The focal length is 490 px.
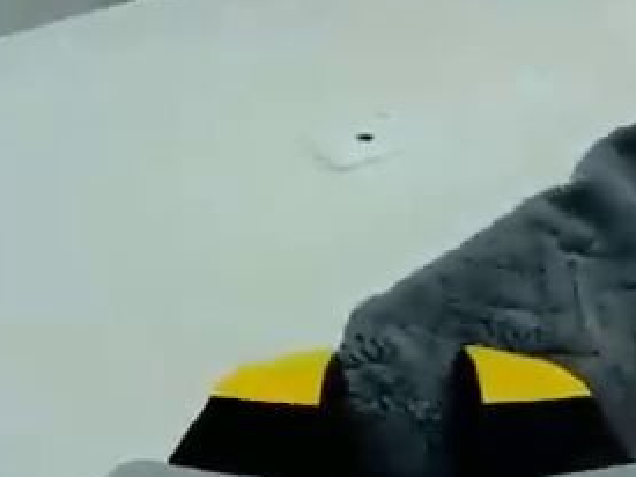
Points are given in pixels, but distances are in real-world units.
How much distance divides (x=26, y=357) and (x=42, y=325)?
1.9 centimetres

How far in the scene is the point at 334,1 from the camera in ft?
2.007

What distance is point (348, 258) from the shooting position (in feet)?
0.735

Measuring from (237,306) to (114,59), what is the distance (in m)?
0.384

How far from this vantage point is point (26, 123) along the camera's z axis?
1.179 ft

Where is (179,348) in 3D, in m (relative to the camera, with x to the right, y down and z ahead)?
(-0.056, 0.045, 0.189)

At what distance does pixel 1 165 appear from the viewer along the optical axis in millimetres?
307

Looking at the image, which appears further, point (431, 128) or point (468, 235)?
point (431, 128)

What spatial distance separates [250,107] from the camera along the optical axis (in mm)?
352

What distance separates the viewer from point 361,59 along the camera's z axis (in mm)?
421

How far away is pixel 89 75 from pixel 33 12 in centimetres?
202.9

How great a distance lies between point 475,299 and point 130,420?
0.127 metres

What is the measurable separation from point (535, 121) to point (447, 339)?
246mm

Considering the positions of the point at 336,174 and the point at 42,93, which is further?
the point at 42,93

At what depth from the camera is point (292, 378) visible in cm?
10.6

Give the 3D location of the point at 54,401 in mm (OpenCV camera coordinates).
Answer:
(-104, 68, 166)

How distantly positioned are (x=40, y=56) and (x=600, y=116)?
60.2 cm

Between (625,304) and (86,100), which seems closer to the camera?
(625,304)

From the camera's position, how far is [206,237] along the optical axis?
0.241 meters

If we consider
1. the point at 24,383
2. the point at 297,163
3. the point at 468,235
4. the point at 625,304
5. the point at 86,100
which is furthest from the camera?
the point at 86,100

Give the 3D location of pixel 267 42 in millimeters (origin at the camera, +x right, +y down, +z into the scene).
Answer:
(-56, -196, 472)

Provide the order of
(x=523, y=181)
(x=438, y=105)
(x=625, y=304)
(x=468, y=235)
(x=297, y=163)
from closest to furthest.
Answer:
1. (x=625, y=304)
2. (x=468, y=235)
3. (x=523, y=181)
4. (x=297, y=163)
5. (x=438, y=105)

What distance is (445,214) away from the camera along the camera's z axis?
9.57 inches
